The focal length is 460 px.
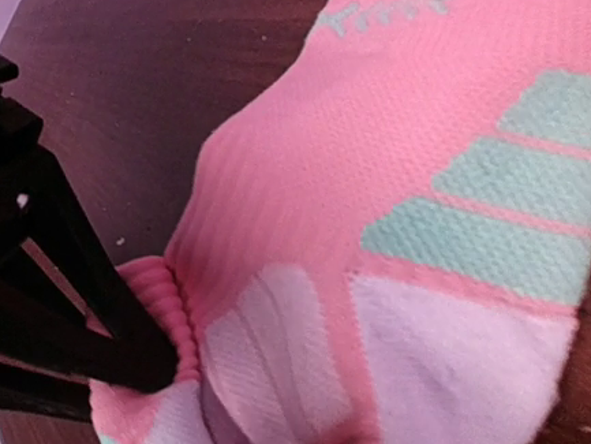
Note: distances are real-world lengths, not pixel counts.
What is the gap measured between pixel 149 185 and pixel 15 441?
0.167 metres

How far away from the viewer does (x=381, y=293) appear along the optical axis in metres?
0.088

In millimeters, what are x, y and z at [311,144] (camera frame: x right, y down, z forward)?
(4, -18, 107)

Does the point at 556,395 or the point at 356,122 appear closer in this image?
the point at 556,395

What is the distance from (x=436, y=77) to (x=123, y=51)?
18.5 centimetres

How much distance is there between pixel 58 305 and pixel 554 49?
0.506ft

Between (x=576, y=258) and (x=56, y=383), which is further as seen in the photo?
(x=56, y=383)

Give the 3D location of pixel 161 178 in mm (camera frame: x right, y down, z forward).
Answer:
(-49, -17, 166)

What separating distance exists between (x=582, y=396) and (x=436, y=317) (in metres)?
0.033

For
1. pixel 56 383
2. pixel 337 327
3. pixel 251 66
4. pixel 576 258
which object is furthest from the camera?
pixel 251 66

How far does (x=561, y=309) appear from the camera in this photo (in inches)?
2.84

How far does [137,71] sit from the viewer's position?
0.204 meters

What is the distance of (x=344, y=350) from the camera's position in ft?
0.297

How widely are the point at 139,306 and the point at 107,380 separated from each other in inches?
0.94

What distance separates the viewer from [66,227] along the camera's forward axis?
0.388ft

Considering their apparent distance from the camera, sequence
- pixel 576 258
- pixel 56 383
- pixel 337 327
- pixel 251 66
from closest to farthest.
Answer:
pixel 576 258, pixel 337 327, pixel 56 383, pixel 251 66

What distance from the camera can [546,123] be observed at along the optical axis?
0.077m

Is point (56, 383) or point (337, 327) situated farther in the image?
point (56, 383)

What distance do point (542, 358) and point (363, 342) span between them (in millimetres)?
35

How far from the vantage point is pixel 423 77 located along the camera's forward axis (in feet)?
0.316

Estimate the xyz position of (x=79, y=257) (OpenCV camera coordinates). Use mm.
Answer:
(-60, 9, 118)

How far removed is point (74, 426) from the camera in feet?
0.540

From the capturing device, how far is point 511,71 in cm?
8.3
